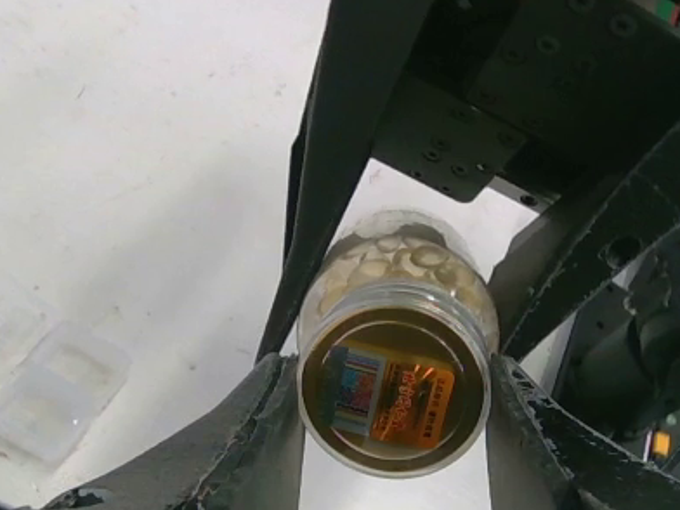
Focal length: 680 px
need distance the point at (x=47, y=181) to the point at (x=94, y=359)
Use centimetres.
11 centimetres
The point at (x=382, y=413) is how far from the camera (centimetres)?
14 centimetres
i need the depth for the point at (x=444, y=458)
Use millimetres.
135 millimetres
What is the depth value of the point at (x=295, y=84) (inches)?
20 inches
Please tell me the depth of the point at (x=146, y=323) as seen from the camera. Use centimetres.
37 centimetres
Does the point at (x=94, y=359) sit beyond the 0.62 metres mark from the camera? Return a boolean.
False
